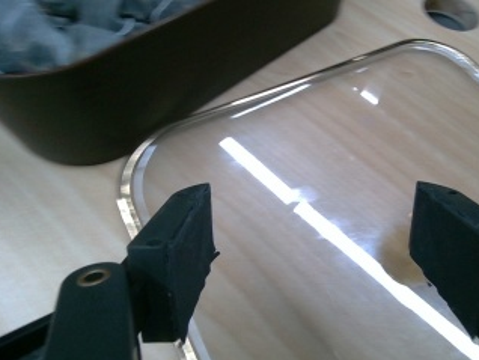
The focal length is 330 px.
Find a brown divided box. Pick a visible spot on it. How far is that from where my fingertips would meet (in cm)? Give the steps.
Where the fingertips would meet: at (310, 199), depth: about 11.2 cm
Brown divided box: at (83, 109), depth: about 14.2 cm
Forward = object depth - fingertip depth = 14.2 - 11.2 = 3.0 cm
Right of the fingertips: about -9.7 cm
Down from the fingertips: about -3.8 cm
Total distance = sqrt(forward^2 + right^2 + down^2) = sqrt(3.0^2 + (-9.7)^2 + (-3.8)^2) = 10.8 cm
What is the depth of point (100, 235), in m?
0.157
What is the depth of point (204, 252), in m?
0.089
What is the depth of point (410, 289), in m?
0.160
